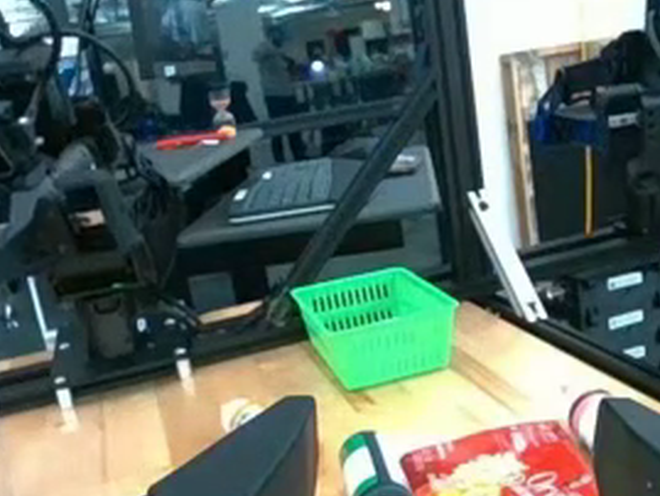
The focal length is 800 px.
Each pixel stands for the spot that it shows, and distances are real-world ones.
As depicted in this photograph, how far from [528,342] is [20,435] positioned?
439mm

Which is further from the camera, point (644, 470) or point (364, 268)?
point (364, 268)

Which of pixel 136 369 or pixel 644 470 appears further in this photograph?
pixel 136 369

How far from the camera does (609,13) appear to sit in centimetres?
346.2

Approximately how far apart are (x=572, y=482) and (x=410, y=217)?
616 mm

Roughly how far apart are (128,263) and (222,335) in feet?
0.401

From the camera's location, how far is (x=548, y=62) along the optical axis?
3457 millimetres

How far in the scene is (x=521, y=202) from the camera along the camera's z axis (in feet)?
11.670

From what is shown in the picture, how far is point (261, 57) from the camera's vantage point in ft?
11.591

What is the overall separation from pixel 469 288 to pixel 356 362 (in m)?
0.229

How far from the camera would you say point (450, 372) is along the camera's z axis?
0.653 metres

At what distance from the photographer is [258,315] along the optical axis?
0.807 m

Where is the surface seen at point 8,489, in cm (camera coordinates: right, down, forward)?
(-22.6, 17.1, 56.4)

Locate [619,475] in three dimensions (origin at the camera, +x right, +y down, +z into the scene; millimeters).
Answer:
(35, 28, 93)

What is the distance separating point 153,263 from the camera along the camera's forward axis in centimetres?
74.7

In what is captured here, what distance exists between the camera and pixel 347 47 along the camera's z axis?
363.8 centimetres

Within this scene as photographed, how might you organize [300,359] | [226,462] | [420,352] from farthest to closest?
1. [300,359]
2. [420,352]
3. [226,462]

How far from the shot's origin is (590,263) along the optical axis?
0.868m

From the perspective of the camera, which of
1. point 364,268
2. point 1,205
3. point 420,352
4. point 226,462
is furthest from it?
point 364,268

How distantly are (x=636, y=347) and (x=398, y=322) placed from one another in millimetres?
392

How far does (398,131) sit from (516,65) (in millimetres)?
2814

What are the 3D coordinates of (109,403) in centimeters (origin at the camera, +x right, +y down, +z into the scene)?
(-19.5, 13.9, 71.3)

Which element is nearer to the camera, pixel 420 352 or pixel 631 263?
pixel 420 352
